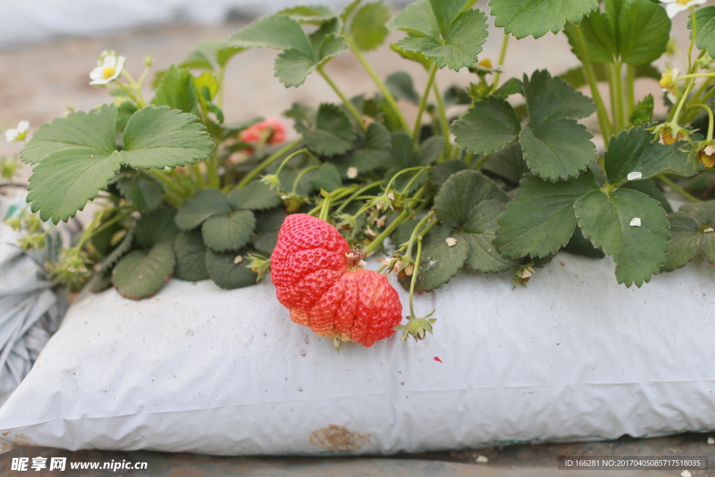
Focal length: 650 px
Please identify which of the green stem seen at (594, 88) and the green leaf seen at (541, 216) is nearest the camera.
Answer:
the green leaf
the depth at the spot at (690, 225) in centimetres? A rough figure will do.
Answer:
~29 cm
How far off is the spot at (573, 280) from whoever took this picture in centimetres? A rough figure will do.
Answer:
~30 cm
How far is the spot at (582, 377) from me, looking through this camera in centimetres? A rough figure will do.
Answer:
~29 cm
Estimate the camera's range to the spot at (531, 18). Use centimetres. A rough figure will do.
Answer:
~27 cm
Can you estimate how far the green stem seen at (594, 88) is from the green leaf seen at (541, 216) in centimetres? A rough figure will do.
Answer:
~10 cm
